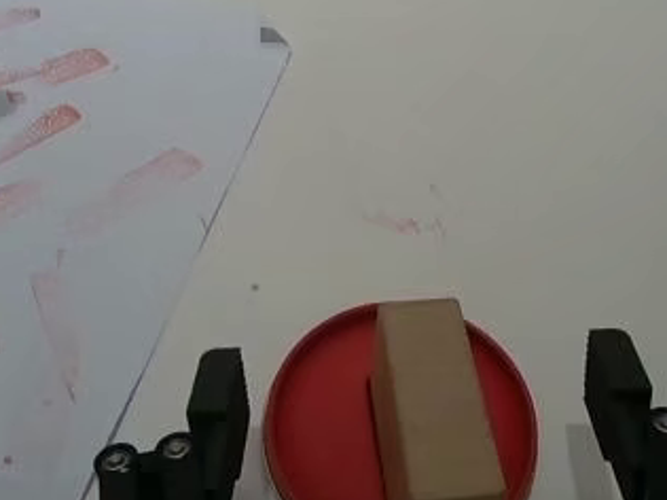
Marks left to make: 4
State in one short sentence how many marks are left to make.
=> There are 4 marks left to make.
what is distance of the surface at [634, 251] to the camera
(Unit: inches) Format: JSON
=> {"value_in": 10}
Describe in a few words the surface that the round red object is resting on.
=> A plain, off-white tabletop
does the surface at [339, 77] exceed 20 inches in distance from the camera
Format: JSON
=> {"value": false}
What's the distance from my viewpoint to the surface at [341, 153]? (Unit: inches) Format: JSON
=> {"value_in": 11}
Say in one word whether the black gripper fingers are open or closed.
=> Open
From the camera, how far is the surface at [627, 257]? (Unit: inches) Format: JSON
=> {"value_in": 10}
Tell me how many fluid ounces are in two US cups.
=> 16 US fluid ounces
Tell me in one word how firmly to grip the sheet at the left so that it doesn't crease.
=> Gently
